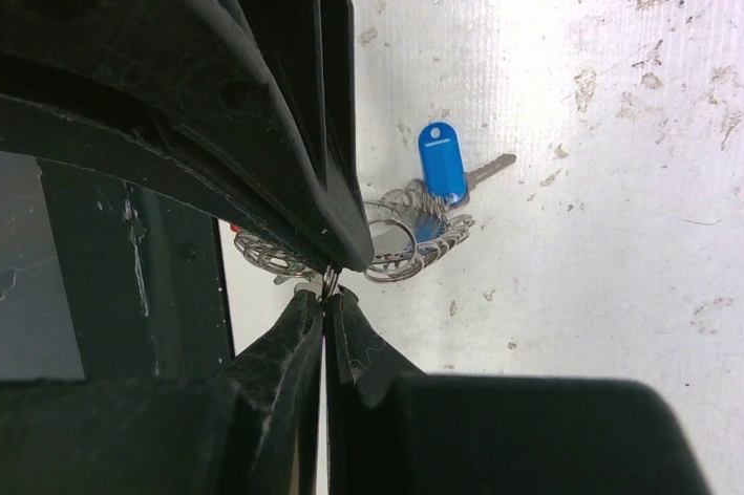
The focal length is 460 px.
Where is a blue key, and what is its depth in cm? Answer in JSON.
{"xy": [439, 144], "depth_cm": 26.2}
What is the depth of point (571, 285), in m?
0.275
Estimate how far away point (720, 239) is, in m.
0.252
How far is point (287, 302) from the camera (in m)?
0.319
